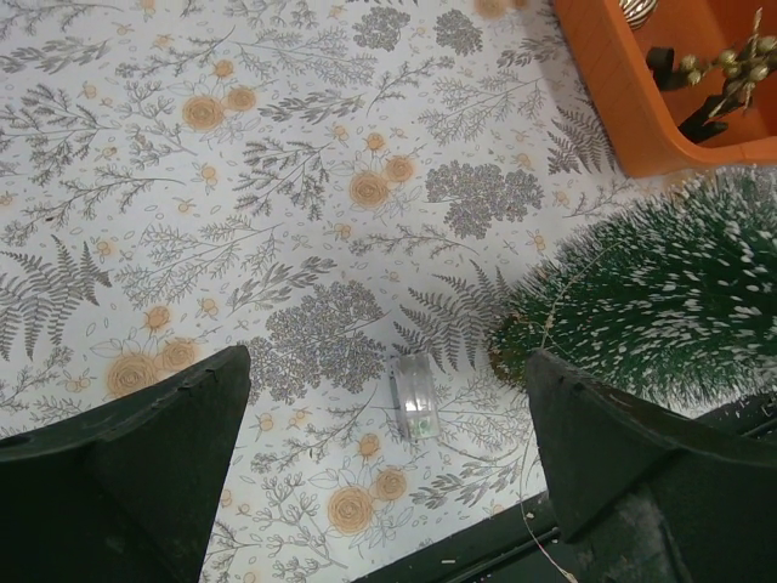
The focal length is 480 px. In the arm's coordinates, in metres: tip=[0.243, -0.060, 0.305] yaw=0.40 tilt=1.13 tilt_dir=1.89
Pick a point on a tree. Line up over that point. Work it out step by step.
Tree: pixel (657, 298)
Going straight down, the gripper lands at: (333, 399)
Gap right in the picture ≈ 0.095 m
Gap up in the picture ≈ 0.023 m
Picture right, in the arm's axes = (cos(yaw), sin(yaw)) = (cos(0.40), sin(0.40)) = (0.921, 0.389)
Picture up, in the arm's axes = (-sin(yaw), cos(yaw)) = (-0.389, 0.921)
Move = gap right × picture right + gap up × picture up = 0.095 × (0.921, 0.389) + 0.023 × (-0.389, 0.921) = (0.079, 0.058) m
Target = tip + move = (0.243, -0.060) + (0.079, 0.058) = (0.322, -0.002) m
Length of the move = √(0.079² + 0.058²) = 0.098 m
Already lined up (within 0.02 m)? 0.098 ≥ 0.02, so no
